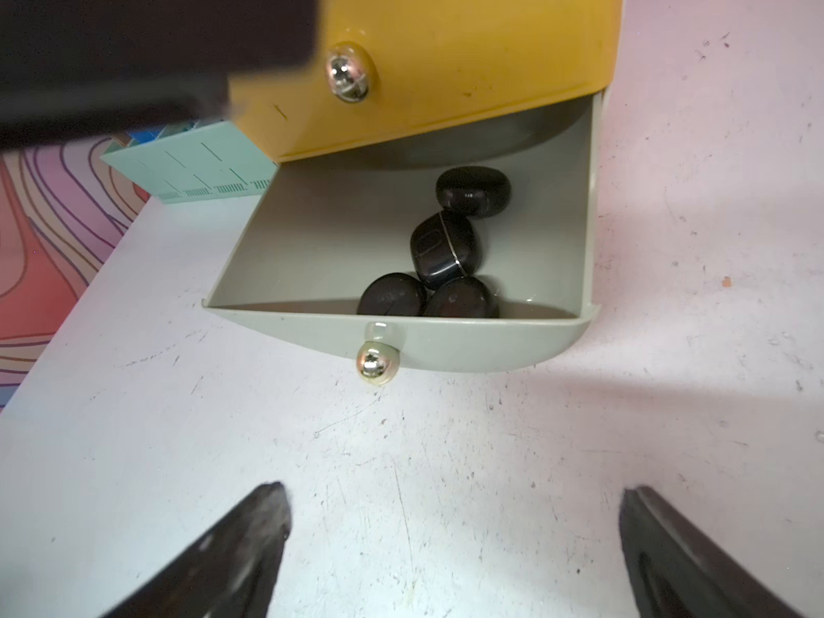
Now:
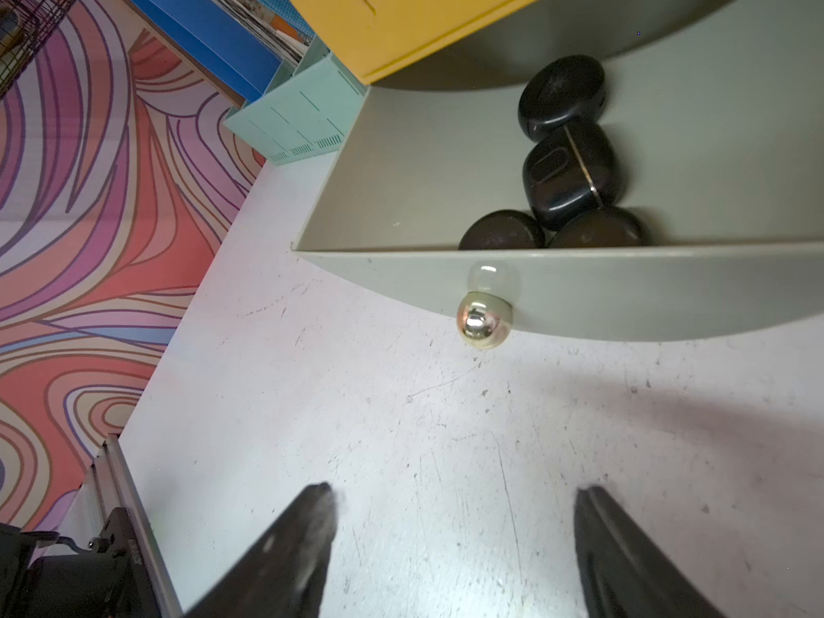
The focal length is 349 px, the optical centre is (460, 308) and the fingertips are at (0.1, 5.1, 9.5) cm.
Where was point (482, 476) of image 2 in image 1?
[381, 492]
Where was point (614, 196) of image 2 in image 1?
[473, 268]
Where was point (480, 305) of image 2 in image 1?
[374, 351]
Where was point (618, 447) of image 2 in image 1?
[481, 451]
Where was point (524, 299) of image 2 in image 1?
[408, 346]
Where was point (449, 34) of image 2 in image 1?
[354, 142]
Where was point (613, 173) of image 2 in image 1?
[472, 253]
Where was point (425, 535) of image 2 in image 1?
[332, 554]
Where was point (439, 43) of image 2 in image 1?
[345, 146]
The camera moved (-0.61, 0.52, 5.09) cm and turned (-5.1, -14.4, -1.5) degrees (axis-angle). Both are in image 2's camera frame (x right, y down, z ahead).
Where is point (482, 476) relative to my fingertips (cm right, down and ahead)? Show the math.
Match in image 1: (381, 492)
Lens distortion: small, but non-square pixels can throw off triangulation
Depth by eye ≈ 17.8 cm
Right of the camera ≈ 1.1 cm
Down from the camera ≈ 8.0 cm
Offset = (right, down, depth) - fingertips = (1.1, 8.0, 17.8) - (0.1, 5.1, 9.5) = (1.0, 2.9, 8.3) cm
Between the fingers? no
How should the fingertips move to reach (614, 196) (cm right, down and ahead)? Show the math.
Match in image 1: (473, 268)
Lens distortion: small
Corrected for the turn = (473, 268) rotated by (5.1, 14.4, 1.5) degrees = (566, 235)
Disparity in x = 566 - 614 = -48 px
Pixels from centre = 566 - 460 = 106 px
Depth = (focal length × move right - pixels from centre × move ahead) / disparity = (349 × (-0.61) - 106 × 5.09) / (-48) = (-212.89 - 539.54) / (-48) = -752.43 / (-48) = 15.7 cm
Right of the camera ≈ 7.0 cm
Down from the camera ≈ -4.7 cm
Offset = (right, down, depth) - fingertips = (7.0, -4.7, 15.7) - (0.1, 5.1, 9.5) = (6.9, -9.8, 6.2) cm
Between the fingers? no
